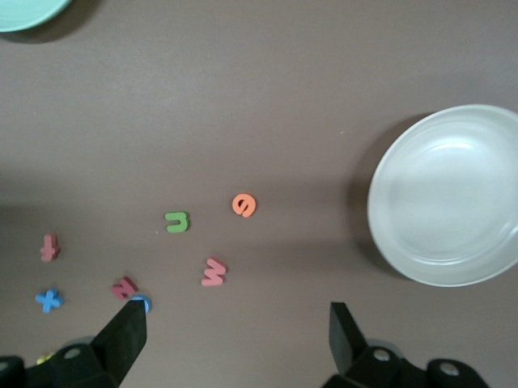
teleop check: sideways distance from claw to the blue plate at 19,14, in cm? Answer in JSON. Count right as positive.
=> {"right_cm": -22.7}
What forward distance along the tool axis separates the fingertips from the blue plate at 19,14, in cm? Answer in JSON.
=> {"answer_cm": 17.4}
